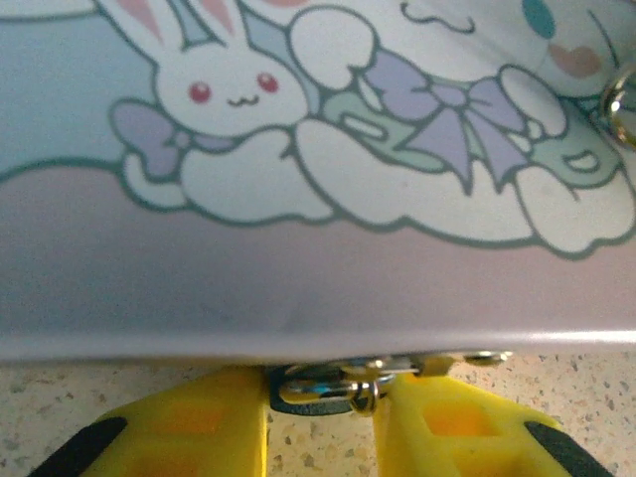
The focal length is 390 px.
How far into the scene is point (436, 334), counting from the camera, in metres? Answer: Approx. 0.036 metres.
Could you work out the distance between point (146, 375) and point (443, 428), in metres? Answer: Approx. 0.067 metres.
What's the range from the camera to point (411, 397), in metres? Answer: Approx. 0.071 metres.
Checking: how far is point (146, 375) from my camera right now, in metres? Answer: Approx. 0.090 metres.
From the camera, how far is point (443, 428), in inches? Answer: Approx. 2.8 inches.
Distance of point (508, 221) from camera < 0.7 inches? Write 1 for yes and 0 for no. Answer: 0
